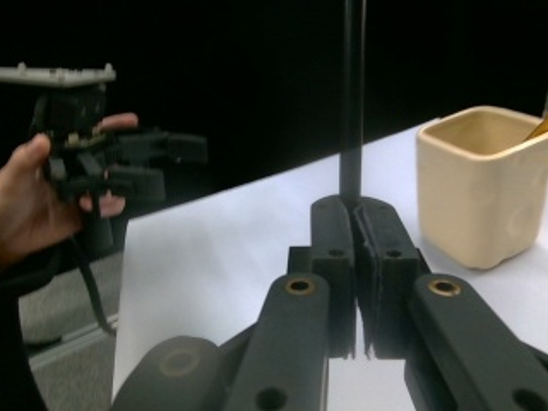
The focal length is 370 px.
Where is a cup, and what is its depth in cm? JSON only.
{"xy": [483, 170], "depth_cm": 25.7}
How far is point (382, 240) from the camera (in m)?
0.08
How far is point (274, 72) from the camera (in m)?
0.82
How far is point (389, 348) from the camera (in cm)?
7.9
